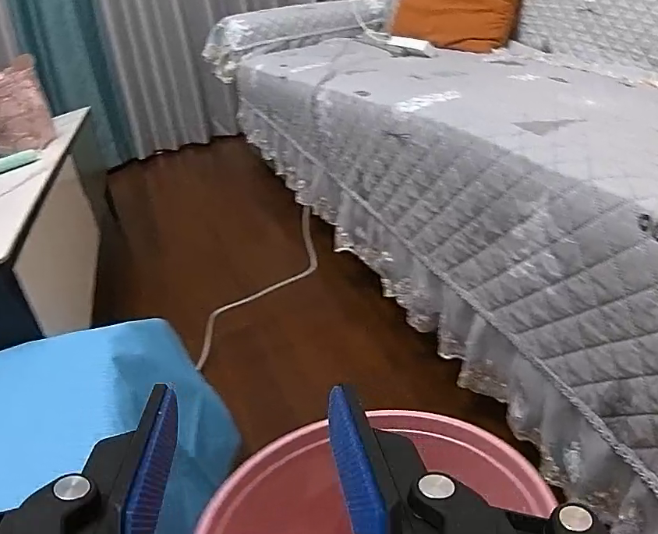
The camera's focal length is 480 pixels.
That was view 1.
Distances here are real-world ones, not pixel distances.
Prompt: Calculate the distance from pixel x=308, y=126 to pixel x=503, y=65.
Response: 464 mm

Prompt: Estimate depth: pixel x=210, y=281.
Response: 1127 mm

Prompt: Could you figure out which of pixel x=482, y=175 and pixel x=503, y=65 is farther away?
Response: pixel x=503, y=65

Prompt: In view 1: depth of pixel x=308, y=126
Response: 1036 mm

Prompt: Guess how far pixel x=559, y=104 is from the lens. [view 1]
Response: 600 mm

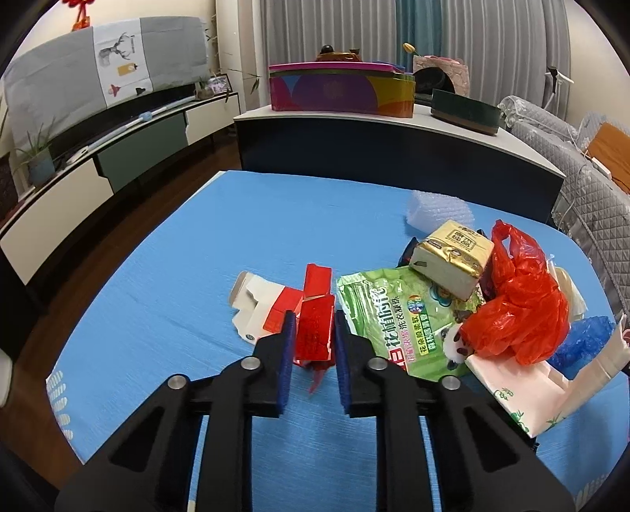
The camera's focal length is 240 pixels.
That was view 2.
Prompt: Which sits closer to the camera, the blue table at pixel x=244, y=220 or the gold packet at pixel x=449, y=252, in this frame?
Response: the gold packet

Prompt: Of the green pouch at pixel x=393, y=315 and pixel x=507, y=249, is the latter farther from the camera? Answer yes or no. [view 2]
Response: yes

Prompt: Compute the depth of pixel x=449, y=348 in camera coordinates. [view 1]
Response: 709 mm

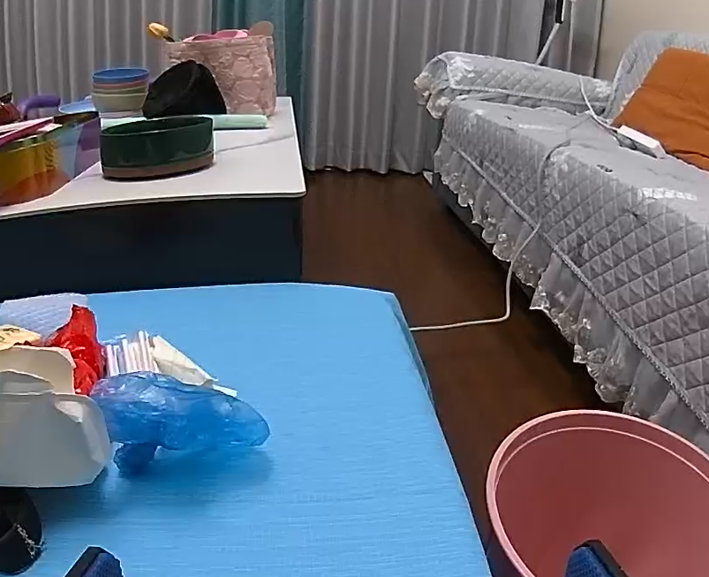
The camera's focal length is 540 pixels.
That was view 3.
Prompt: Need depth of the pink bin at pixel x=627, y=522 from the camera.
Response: 453 mm

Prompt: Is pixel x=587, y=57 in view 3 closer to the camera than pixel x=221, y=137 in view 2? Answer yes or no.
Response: no

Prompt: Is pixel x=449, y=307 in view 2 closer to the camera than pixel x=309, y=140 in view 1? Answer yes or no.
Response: yes

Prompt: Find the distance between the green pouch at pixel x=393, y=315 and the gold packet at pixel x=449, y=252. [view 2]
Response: 60 mm

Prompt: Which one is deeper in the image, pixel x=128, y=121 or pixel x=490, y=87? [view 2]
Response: pixel x=490, y=87

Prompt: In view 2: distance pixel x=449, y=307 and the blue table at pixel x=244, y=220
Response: 240 mm

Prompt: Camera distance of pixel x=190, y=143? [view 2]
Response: 1186 mm

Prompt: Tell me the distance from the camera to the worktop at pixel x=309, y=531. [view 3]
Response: 283 mm

